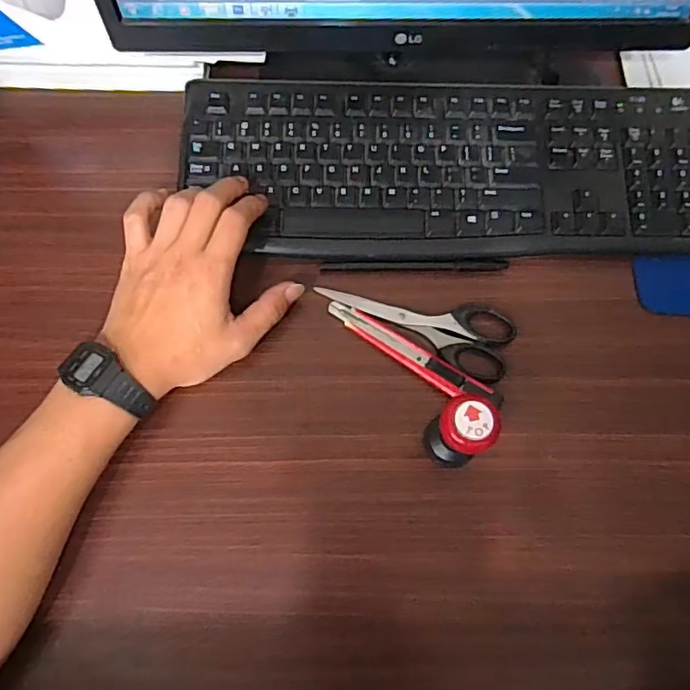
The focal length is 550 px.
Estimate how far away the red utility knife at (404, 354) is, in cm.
41.2
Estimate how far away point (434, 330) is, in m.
0.42
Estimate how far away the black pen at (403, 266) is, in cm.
43.8
